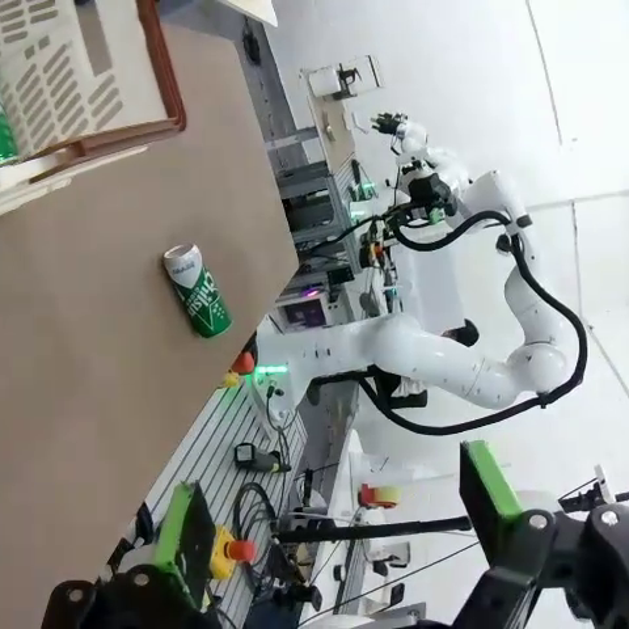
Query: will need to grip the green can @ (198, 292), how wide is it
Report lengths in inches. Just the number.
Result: 2.2
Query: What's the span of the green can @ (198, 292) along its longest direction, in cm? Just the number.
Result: 14.2
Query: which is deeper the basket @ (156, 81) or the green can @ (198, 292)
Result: green can
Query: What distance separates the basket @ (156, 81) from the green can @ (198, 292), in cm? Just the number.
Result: 36.9
